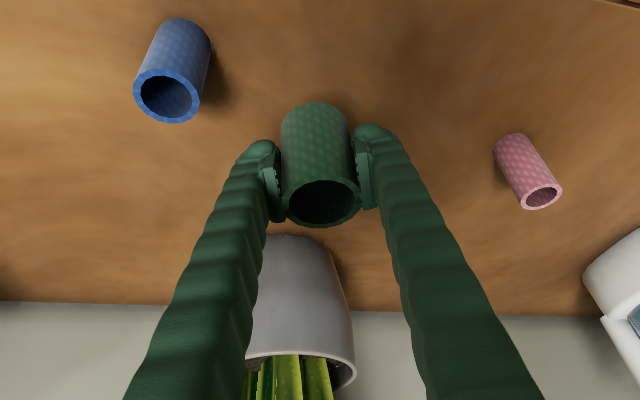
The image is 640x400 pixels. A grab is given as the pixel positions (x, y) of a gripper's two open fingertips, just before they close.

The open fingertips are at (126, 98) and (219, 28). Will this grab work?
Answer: Yes

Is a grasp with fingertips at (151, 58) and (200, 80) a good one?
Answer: No

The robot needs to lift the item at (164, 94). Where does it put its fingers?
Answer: [[125, 48], [222, 88]]

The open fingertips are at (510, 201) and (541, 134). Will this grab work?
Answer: Yes

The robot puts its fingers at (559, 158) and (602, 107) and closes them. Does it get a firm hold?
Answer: No

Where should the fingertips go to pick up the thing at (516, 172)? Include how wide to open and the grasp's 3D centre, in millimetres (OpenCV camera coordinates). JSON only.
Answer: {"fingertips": [[494, 186], [557, 154]], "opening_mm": 53, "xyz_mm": [175, -25, 329]}

